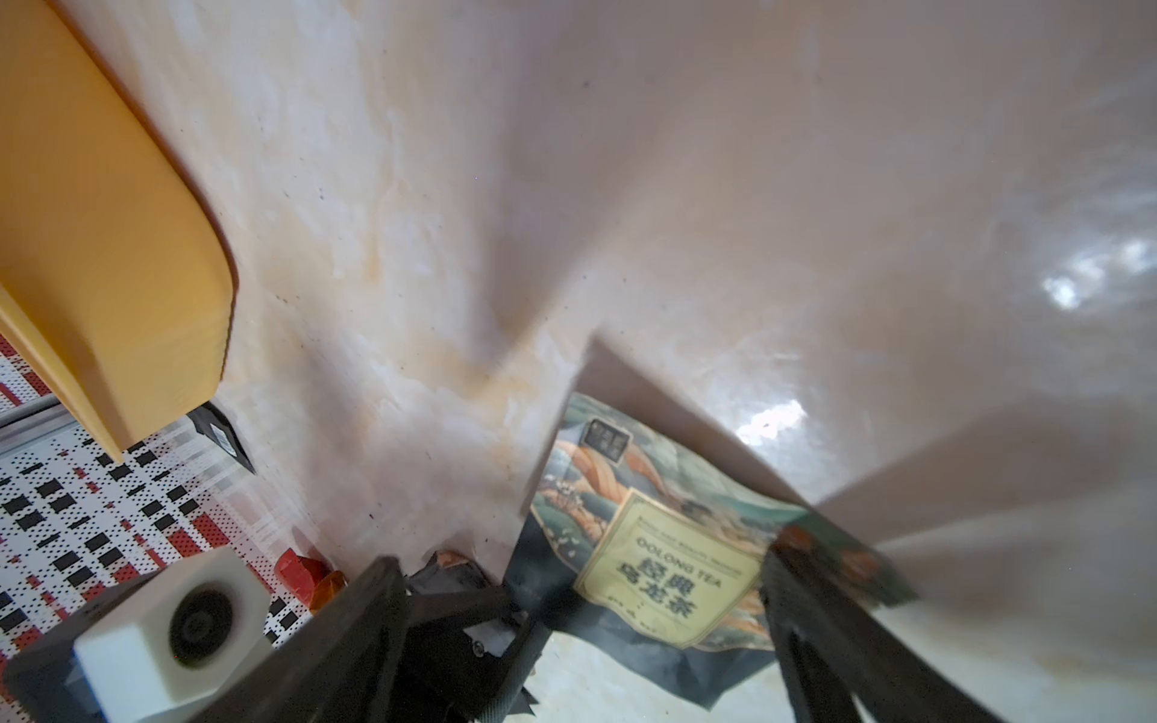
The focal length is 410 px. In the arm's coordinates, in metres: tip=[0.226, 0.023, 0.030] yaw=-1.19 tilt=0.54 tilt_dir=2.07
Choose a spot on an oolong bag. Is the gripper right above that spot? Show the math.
Oolong bag: at (645, 538)
Going straight down, the gripper lands at: (621, 522)
Error right in the picture ≈ 0.006 m
Error up in the picture ≈ -0.003 m
Picture right, in the arm's axes = (cos(yaw), sin(yaw)) = (cos(-1.19), sin(-1.19)) = (0.372, -0.928)
Picture up, in the arm's axes = (-sin(yaw), cos(yaw)) = (0.928, 0.372)
Move = error right × picture right + error up × picture up = 0.006 × (0.372, -0.928) + (-0.003) × (0.928, 0.372) = (-0.001, -0.007) m
Goal = tip + move = (0.226, 0.023) + (-0.001, -0.007) = (0.225, 0.016) m
Length of the move = √((-0.001)² + (-0.007)²) = 0.007 m
Lined up (within 0.02 m)? 0.007 < 0.02, so yes
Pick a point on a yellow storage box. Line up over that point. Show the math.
Yellow storage box: at (114, 267)
Going straight down, the gripper lands at: (621, 522)
Error right in the picture ≈ -0.183 m
Error up in the picture ≈ 0.044 m
Picture right, in the arm's axes = (cos(yaw), sin(yaw)) = (cos(-1.19), sin(-1.19)) = (0.372, -0.928)
Picture up, in the arm's axes = (-sin(yaw), cos(yaw)) = (0.928, 0.372)
Move = error right × picture right + error up × picture up = -0.183 × (0.372, -0.928) + 0.044 × (0.928, 0.372) = (-0.027, 0.186) m
Goal = tip + move = (0.226, 0.023) + (-0.027, 0.186) = (0.199, 0.209) m
Length of the move = √((-0.027)² + 0.186²) = 0.188 m
Lined up to begin with (within 0.02 m)? 0.188 ≥ 0.02, so no
